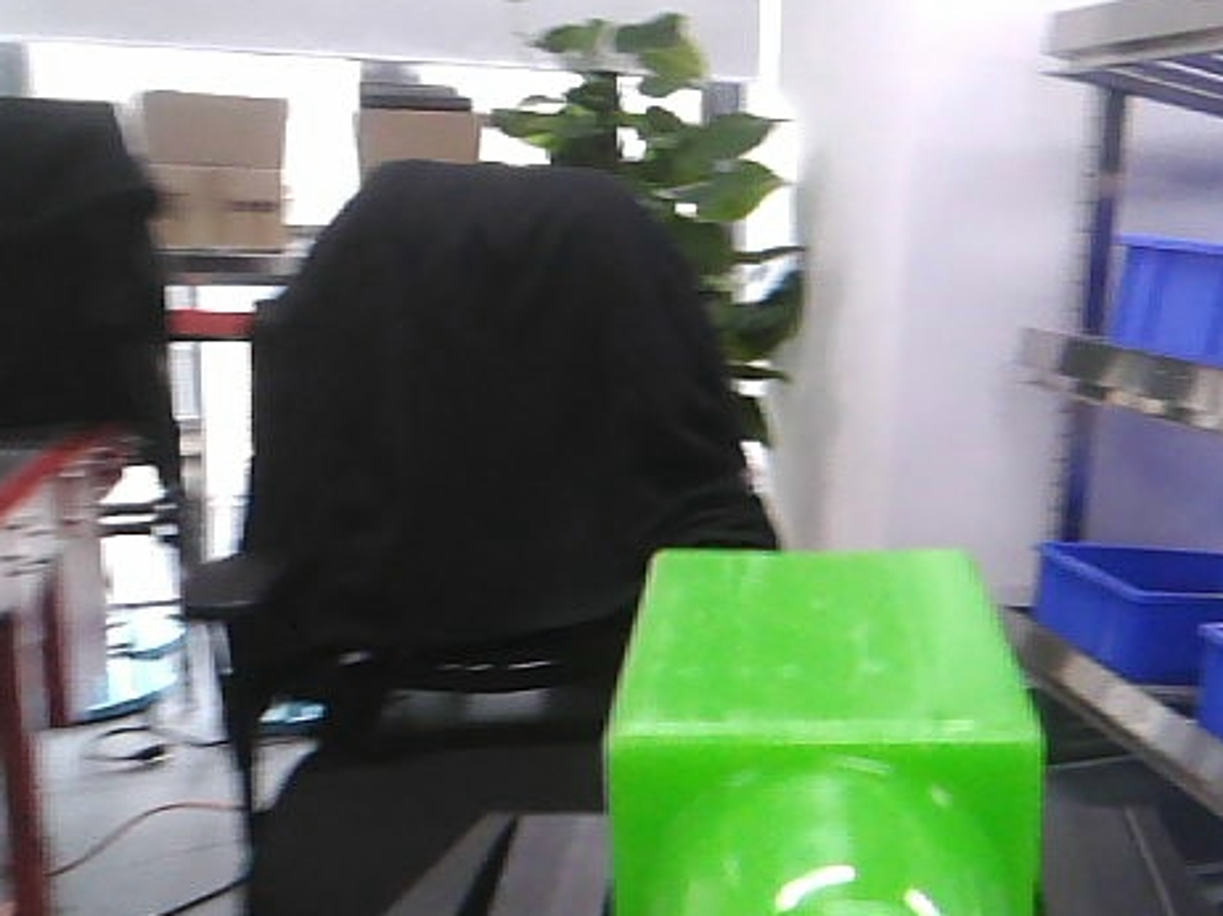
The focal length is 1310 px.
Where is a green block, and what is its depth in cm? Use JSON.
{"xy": [827, 716], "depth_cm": 8.7}
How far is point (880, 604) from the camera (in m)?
0.104
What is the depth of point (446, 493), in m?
1.572
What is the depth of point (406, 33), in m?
2.856
